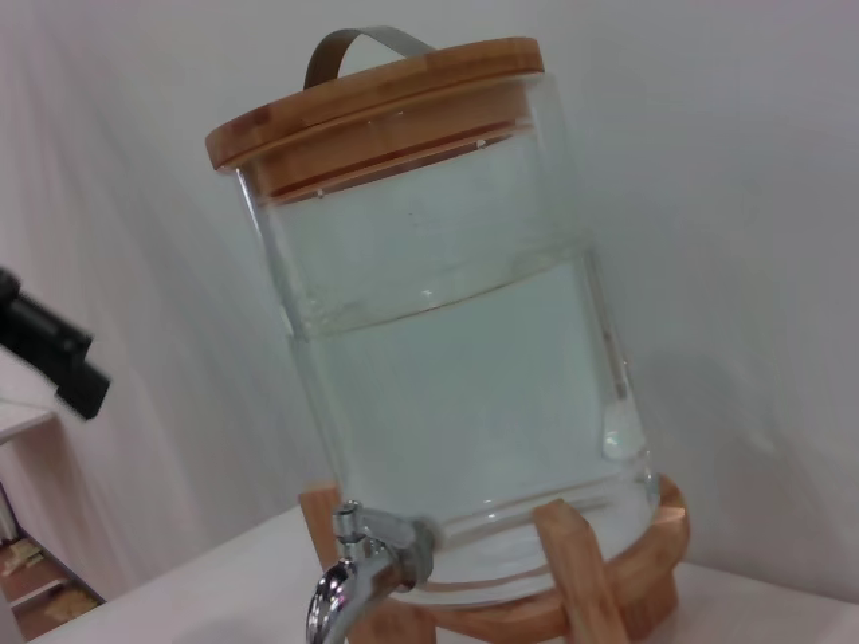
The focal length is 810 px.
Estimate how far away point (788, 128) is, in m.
0.398
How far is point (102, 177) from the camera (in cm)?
109.6
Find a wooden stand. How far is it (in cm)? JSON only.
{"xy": [604, 603], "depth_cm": 31.4}
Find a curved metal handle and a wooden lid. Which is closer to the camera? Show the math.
Curved metal handle: pixel (324, 67), depth ~ 36.9 cm
Wooden lid: pixel (338, 101), depth ~ 30.1 cm
Compare the depths: 30.1 < 36.9
Closer to the camera: wooden lid
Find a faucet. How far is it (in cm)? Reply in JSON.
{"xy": [385, 549], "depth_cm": 34.8}
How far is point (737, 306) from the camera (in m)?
0.457
